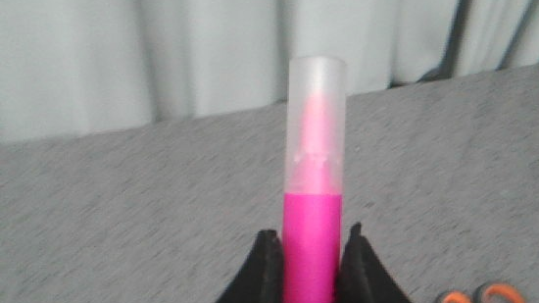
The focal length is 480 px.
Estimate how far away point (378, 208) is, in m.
0.454
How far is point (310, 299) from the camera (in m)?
0.103
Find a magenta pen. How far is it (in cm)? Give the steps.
Pixel: (312, 241)
Edges: (282, 221), (341, 223)
Span in pixels = sqrt((341 - 282)**2 + (223 - 221)**2) = 59 px
Actual span ~ 1.4 cm
Distance from the camera = focal length * actual span / span in pixels = 480 * 1.4 / 59 = 11.4 cm
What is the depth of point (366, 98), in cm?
58.4
